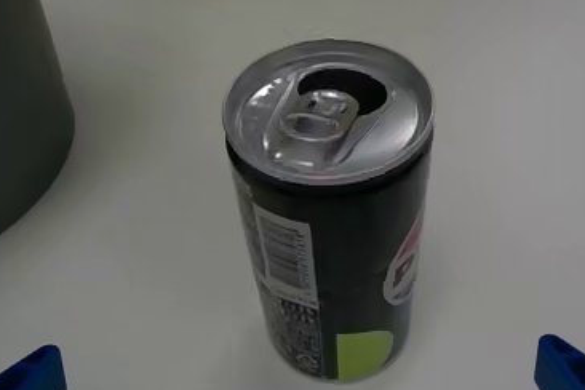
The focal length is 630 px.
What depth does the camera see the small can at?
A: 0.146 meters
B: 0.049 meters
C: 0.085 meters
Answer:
A: 0.146 meters
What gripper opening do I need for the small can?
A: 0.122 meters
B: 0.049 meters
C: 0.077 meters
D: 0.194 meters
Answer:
B: 0.049 meters
